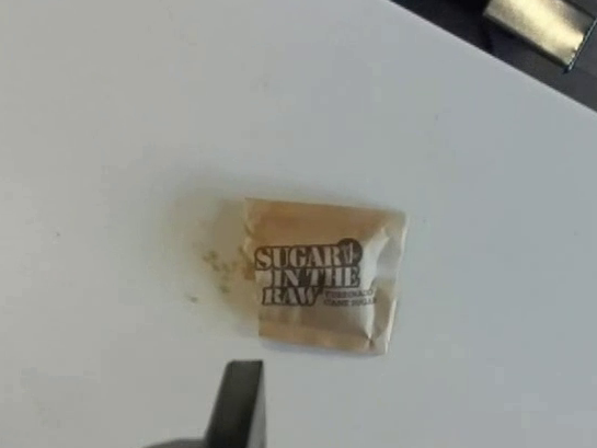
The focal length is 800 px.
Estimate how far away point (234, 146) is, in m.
0.271
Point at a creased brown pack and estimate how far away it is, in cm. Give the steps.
Location: (321, 250)
Endpoints: (253, 270), (396, 283)
Span in the image = √((396 − 253)² + (283 − 270)²) = 144 px
Real span ≈ 5.0 cm
Distance from the camera = focal length × real span / span in the image = 800 × 5.0 / 144 = 27.8 cm
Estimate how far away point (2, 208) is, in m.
0.272
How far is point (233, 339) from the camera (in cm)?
28.1
